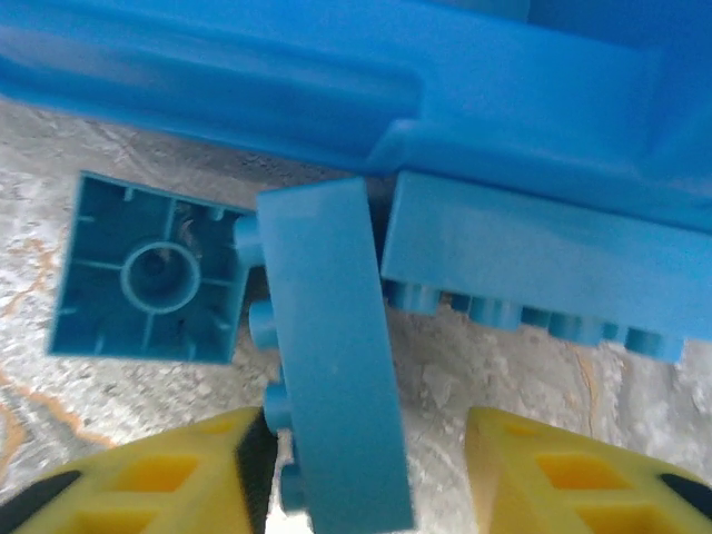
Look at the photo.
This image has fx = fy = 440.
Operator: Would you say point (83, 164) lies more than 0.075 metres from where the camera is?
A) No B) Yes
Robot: B)
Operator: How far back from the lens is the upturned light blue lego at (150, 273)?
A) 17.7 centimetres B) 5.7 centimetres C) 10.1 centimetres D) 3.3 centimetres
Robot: C)
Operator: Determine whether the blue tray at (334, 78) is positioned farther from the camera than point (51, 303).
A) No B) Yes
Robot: A)
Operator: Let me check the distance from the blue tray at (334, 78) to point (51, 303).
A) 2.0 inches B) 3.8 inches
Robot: B)
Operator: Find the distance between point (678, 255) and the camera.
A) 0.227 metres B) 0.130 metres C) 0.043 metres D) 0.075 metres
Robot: D)
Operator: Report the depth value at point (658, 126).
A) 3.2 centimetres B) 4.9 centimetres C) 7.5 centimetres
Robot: B)
